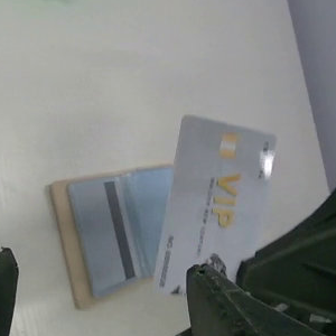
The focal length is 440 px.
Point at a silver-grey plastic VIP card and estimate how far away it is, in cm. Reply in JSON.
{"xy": [215, 219], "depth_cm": 21.3}
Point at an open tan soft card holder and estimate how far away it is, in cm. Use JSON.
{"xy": [66, 248], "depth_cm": 34.3}
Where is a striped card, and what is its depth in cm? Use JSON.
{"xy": [110, 240], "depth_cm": 37.1}
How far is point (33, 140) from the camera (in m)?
0.34
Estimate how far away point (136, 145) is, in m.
0.42
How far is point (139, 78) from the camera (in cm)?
43.8
